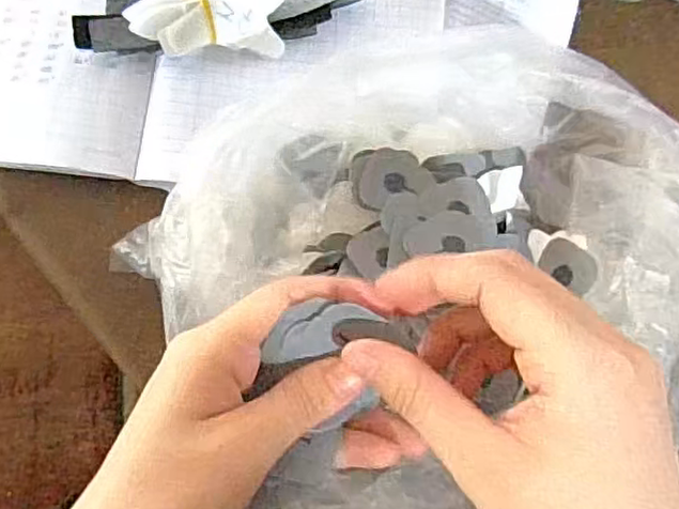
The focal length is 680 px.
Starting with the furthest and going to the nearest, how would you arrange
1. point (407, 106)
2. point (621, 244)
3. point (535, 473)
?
point (407, 106) > point (621, 244) > point (535, 473)

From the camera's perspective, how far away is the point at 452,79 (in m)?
0.39

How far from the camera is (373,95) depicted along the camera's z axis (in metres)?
0.38

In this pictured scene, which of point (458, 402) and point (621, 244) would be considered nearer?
point (458, 402)

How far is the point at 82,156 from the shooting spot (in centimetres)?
37.6

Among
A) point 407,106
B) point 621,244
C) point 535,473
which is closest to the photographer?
point 535,473

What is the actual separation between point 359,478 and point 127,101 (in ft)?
0.79

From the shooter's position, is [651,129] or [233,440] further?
[651,129]

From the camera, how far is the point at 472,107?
40.2 centimetres

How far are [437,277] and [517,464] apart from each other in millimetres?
61

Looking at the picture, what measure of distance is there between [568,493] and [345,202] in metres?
0.18

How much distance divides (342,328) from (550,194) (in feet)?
0.69

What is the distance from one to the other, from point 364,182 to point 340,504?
0.15 meters

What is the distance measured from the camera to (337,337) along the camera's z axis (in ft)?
0.84

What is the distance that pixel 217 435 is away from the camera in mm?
237

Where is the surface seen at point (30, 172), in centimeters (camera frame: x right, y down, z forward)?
(-18.1, -4.7, 37.4)

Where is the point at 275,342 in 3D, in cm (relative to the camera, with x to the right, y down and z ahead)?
(-2.5, 3.2, 25.7)

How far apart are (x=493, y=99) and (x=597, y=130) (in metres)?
0.06

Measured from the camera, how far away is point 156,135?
0.39 meters

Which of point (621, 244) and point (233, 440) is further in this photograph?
point (621, 244)

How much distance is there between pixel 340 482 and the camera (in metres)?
0.32

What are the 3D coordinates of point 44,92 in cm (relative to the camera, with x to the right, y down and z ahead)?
(-17.6, -9.6, 37.8)

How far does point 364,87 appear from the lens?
14.53 inches
